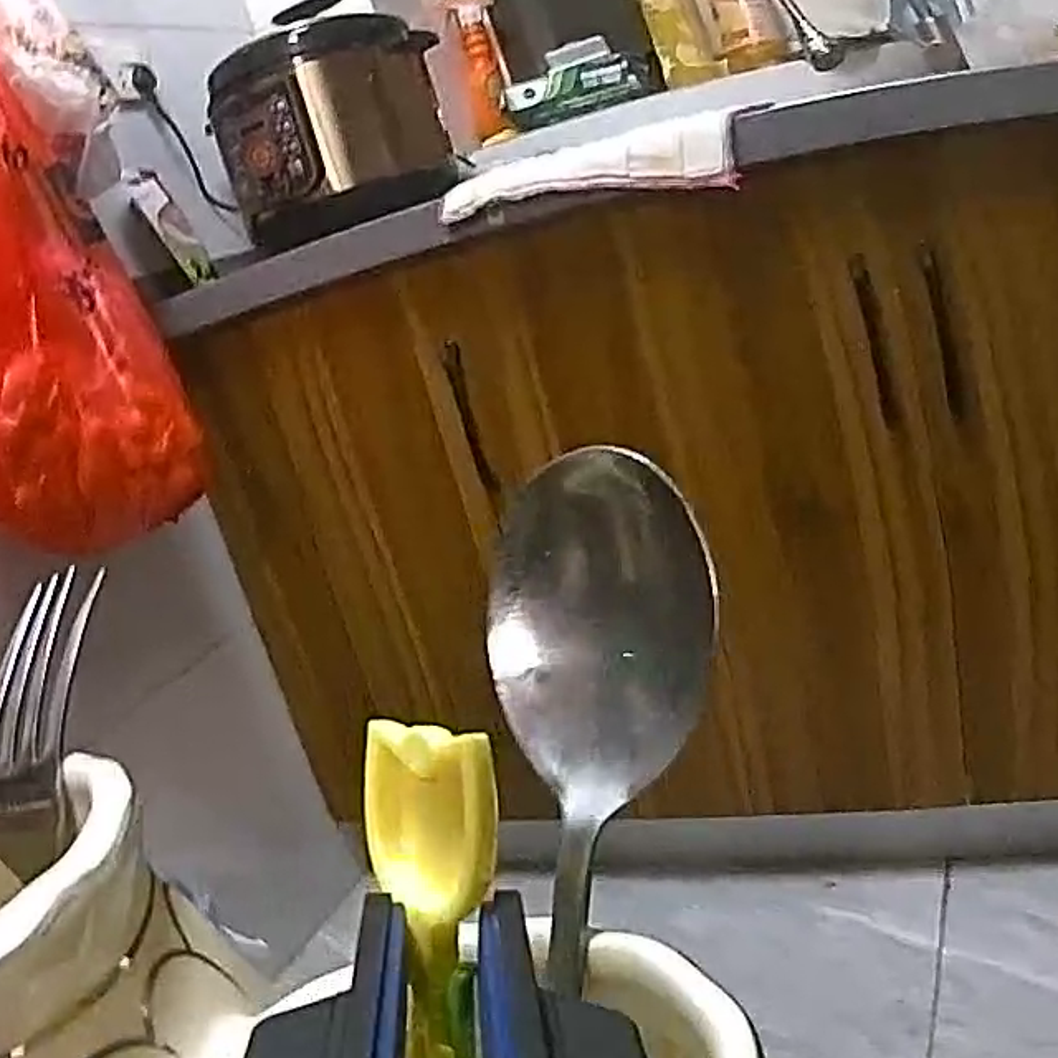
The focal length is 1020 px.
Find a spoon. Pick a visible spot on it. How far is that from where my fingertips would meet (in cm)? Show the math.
Where the fingertips would meet: at (441, 963), depth ≈ 12.9 cm
Spoon: at (604, 625), depth ≈ 14.0 cm
Ahead = object depth − fingertip depth = 14.0 − 12.9 = 1.1 cm
Right of the fingertips ≈ 2.3 cm
Down from the fingertips ≈ -4.4 cm
Distance = √(ahead² + right² + down²) = √(1.1² + 2.3² + (-4.4)²) = 5.1 cm
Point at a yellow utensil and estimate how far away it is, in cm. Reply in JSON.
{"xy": [430, 857], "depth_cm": 13.2}
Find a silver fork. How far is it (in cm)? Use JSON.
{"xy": [33, 708], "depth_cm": 17.7}
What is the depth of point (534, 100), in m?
1.326
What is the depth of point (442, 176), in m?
1.081
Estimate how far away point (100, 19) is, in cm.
103.8
